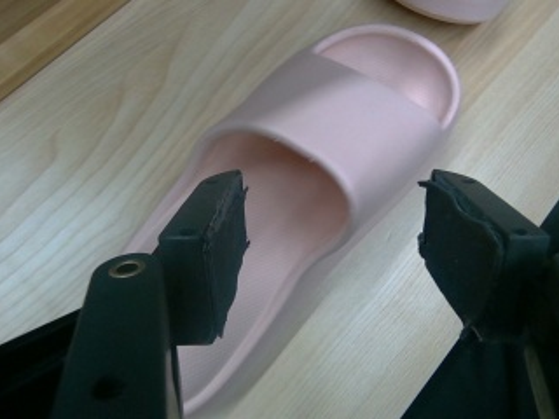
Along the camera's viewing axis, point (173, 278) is 81 millimeters out.
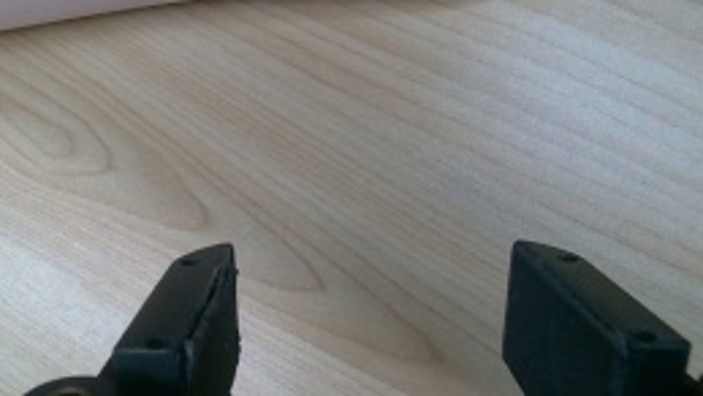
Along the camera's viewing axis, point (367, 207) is 177 millimeters out.
